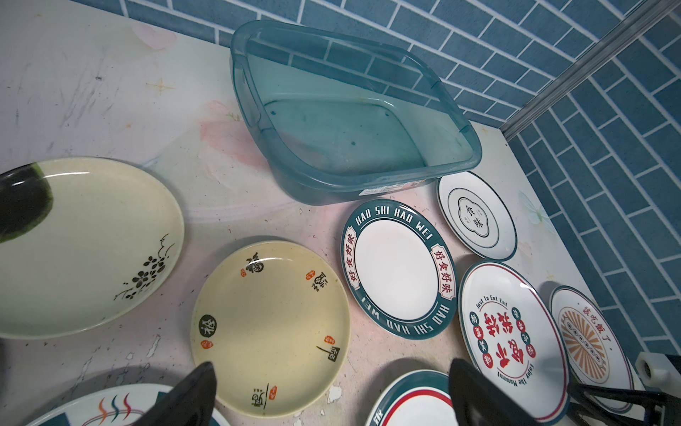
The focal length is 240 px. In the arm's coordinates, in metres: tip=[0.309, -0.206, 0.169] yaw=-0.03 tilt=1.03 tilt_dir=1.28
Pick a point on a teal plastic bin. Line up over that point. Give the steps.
Teal plastic bin: at (358, 125)
Spot straight below the gripper: (265, 368)
Offset right in the image ≈ 0.114 m
Offset up in the image ≈ 0.355 m
Image right, in the arm's axes = (cos(yaw), sin(yaw)) = (cos(-0.03), sin(-0.03)) = (1.000, -0.030)
Image up, in the arm's axes = (-sin(yaw), cos(yaw)) = (0.030, 1.000)
Move = offset right * image right + offset up * image up = 0.114 * (1.000, -0.030) + 0.355 * (0.030, 1.000) = (0.125, 0.352) m
Goal = tip + move = (0.309, -0.206) + (0.125, 0.352) = (0.434, 0.146) m
Distance to move = sqrt(0.125^2 + 0.352^2) = 0.374 m
Already lined up (within 0.02 m)? 0.374 >= 0.02, so no
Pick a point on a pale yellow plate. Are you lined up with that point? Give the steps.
Pale yellow plate: at (270, 318)
Spot straight below the gripper: (265, 368)
Offset right in the image ≈ 0.000 m
Offset up in the image ≈ 0.041 m
Image right, in the arm's axes = (cos(yaw), sin(yaw)) = (cos(-0.03), sin(-0.03)) = (1.000, -0.030)
Image up, in the arm's axes = (-sin(yaw), cos(yaw)) = (0.030, 1.000)
Move = offset right * image right + offset up * image up = 0.000 * (1.000, -0.030) + 0.041 * (0.030, 1.000) = (0.001, 0.041) m
Goal = tip + move = (0.309, -0.206) + (0.001, 0.041) = (0.310, -0.165) m
Distance to move = sqrt(0.001^2 + 0.041^2) = 0.041 m
Lined up (within 0.02 m)? 0.041 >= 0.02, so no
